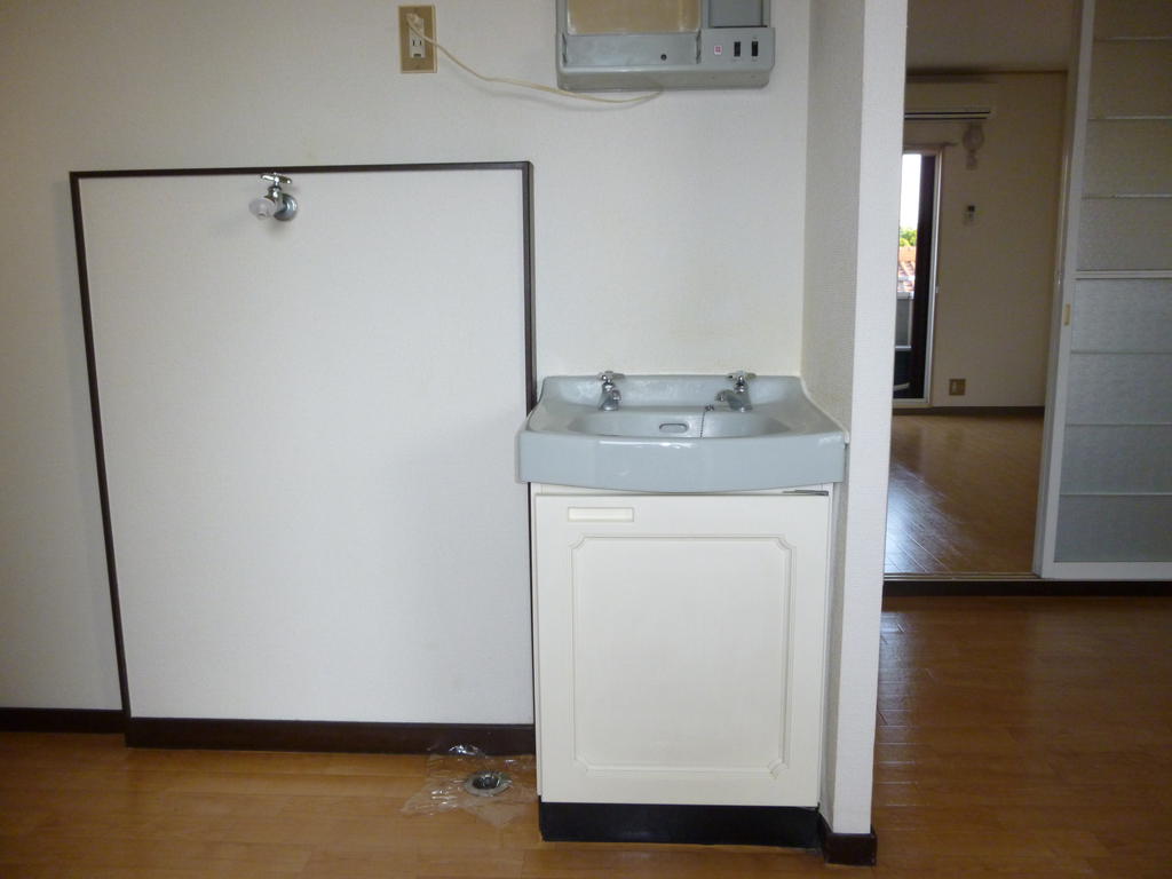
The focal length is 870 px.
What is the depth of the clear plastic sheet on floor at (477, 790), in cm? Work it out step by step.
Opposite edges: (413, 793), (531, 807)
Real size ≈ 27.8 cm
Apparent size = √((531 - 413)² + (807 - 793)²) = 119 px
Distance from the camera = focal length × real size / apparent size = 870 × 27.8 / 119 = 203.2 cm
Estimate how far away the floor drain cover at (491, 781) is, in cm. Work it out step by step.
Opposite edges: (464, 782), (511, 782)
Real size ≈ 10.9 cm
Apparent size = 511 - 464 = 47 px
Distance from the camera = focal length × real size / apparent size = 870 × 10.9 / 47 = 201.8 cm
